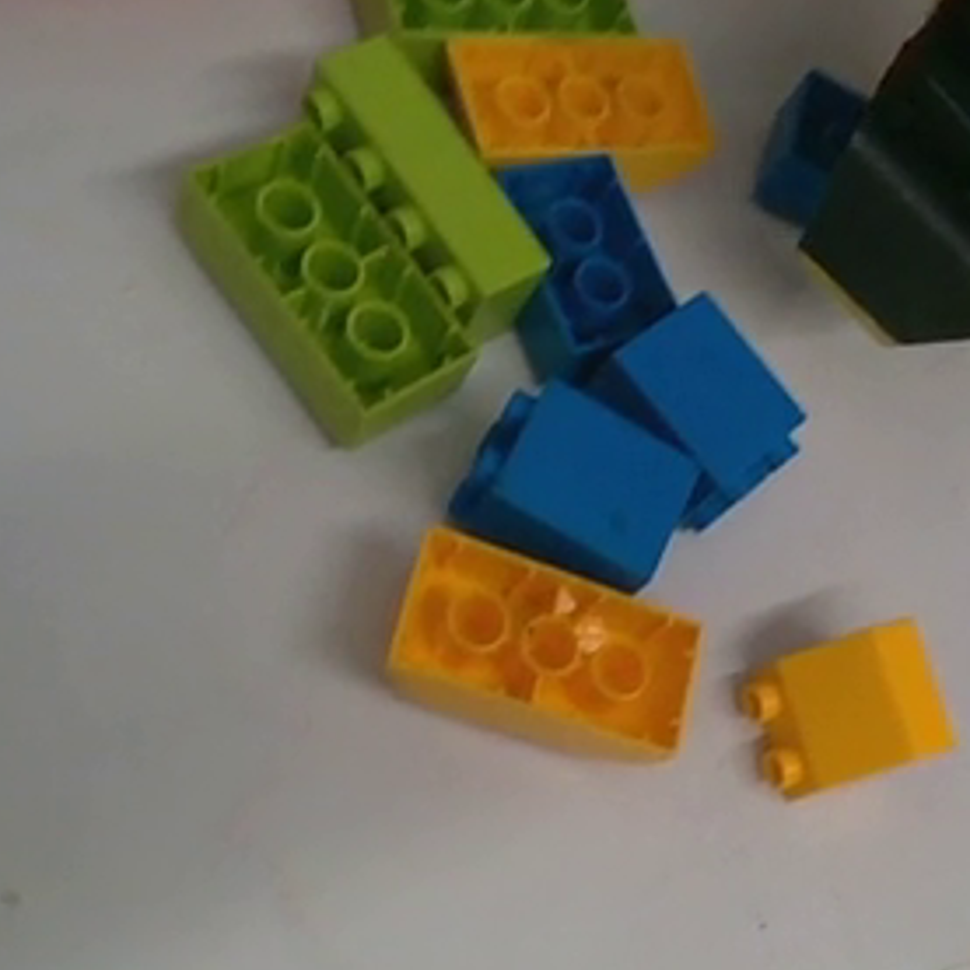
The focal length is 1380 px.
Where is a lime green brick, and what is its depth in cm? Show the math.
Pixel: (358, 327)
Endpoints: (253, 330), (414, 217)
Size in the image = √((414 - 253)² + (330 - 217)²) = 197 px
Actual size ≈ 4.2 cm
Distance = focal length × actual size / size in the image = 1380 × 4.2 / 197 = 29.4 cm
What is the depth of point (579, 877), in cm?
29.6
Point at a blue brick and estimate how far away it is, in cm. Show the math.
Pixel: (576, 485)
Endpoints: (485, 442), (670, 534)
Size in the image = √((670 - 485)² + (534 - 442)²) = 207 px
Actual size ≈ 4.3 cm
Distance = focal length × actual size / size in the image = 1380 × 4.3 / 207 = 28.7 cm
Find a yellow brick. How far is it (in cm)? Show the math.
Pixel: (849, 712)
Endpoints: (764, 737), (934, 681)
Size in the image = √((934 - 764)² + (737 - 681)²) = 179 px
Actual size ≈ 4.1 cm
Distance = focal length × actual size / size in the image = 1380 × 4.1 / 179 = 31.6 cm
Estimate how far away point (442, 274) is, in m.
0.293
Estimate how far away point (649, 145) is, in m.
0.334
